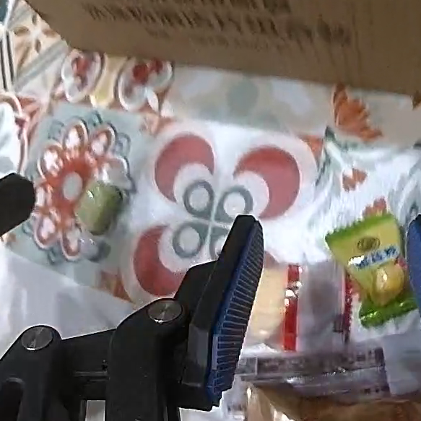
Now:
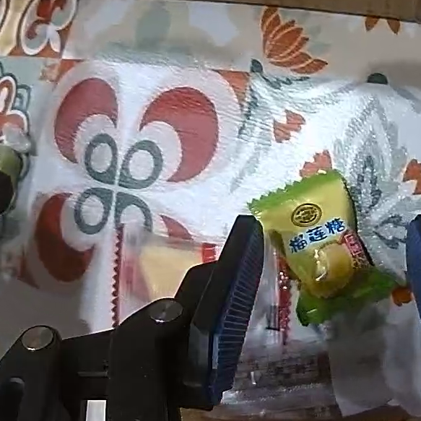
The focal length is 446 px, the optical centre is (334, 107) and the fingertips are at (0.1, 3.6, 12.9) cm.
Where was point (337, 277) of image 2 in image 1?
[391, 289]
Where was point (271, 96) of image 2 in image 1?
[340, 156]
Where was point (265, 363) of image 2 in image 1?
[333, 354]
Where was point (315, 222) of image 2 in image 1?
[375, 249]
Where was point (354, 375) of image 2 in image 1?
[402, 362]
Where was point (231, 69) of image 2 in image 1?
[309, 134]
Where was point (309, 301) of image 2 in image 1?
[370, 307]
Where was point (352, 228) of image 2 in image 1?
[403, 253]
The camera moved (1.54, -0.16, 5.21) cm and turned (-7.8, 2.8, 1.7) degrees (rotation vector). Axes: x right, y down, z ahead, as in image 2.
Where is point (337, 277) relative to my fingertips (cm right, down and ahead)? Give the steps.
In image 1: (391, 289)
Lens distortion: too large to triangulate
Depth ≈ 12.4 cm
Right of the camera ≈ 0.1 cm
Down from the camera ≈ 5.0 cm
Offset = (right, down, depth) - fingertips = (0.1, 5.0, 12.4) - (0.1, 3.6, 12.9) = (0.0, 1.4, -0.5) cm
Would closing now pinch that exact spot? maybe
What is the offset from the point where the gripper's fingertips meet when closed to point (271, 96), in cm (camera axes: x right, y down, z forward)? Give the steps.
In image 1: (340, 156)
Lens distortion: small
With the camera's turn undone = (340, 156) rotated by (7.8, -2.8, -1.7) degrees = (319, 95)
Shift in x = 319 - 271 = 48 px
Pixels from centre = 319 - 334 = -15 px
Depth = (focal length × move right - pixels from centre × move ahead) / shift = (446 × 1.54 - (-15) × 5.21) / 48 = (686.84 - (-78.15)) / 48 = 764.99 / 48 = 15.9 cm
Right of the camera = (x - centre x) × depth / focal length = (271 - 334) × 15.9 / 446 = -2.2 cm
Down from the camera = (y - centre y) × depth / focal length = (96 - 107) × 15.9 / 446 = -0.4 cm
Offset = (right, down, depth) - fingertips = (-2.2, -0.4, 15.9) - (0.1, 3.6, 12.9) = (-2.3, -4.0, 3.0) cm
Would closing now pinch that exact spot? no
